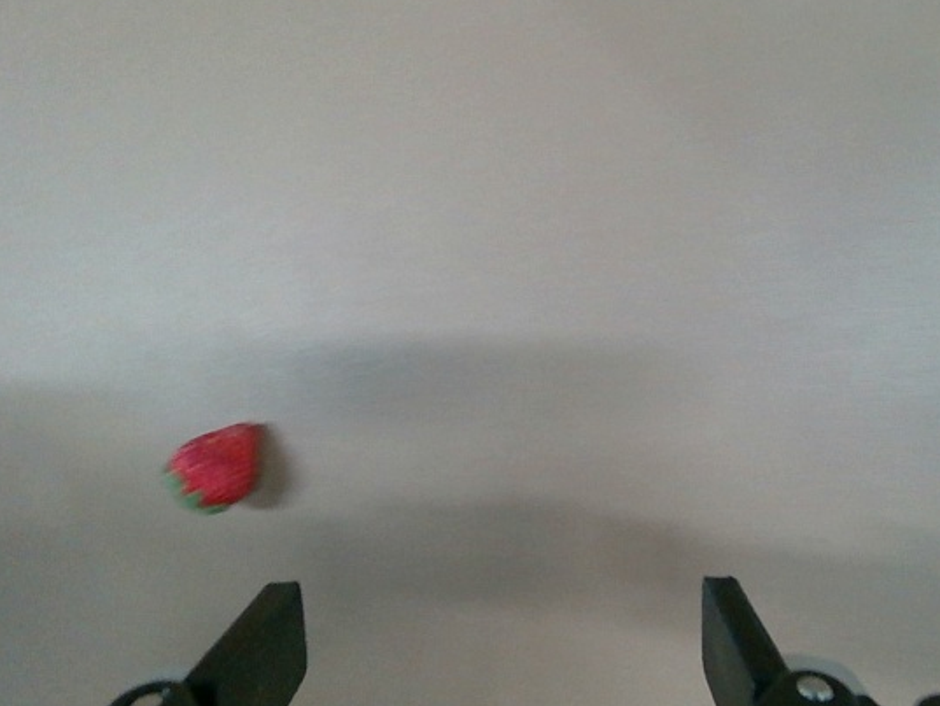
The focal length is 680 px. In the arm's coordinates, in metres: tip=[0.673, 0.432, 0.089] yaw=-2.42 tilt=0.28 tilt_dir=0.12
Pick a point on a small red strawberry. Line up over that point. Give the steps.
Small red strawberry: at (212, 472)
Where the gripper would land: (573, 513)
Error right in the picture ≈ -0.143 m
Error up in the picture ≈ 0.015 m
Picture right, in the arm's axes = (cos(yaw), sin(yaw)) = (cos(-2.42), sin(-2.42)) = (-0.751, -0.661)
Picture up, in the arm's axes = (-sin(yaw), cos(yaw)) = (0.661, -0.751)
Move = error right · picture right + error up · picture up = -0.143 · (-0.751, -0.661) + 0.015 · (0.661, -0.751) = (0.117, 0.083) m
New position = tip + move = (0.673, 0.432) + (0.117, 0.083) = (0.790, 0.515) m
Length of the move = √(0.117² + 0.083²) = 0.143 m
Lined up to begin with (within 0.02 m)? 0.143 ≥ 0.02, so no
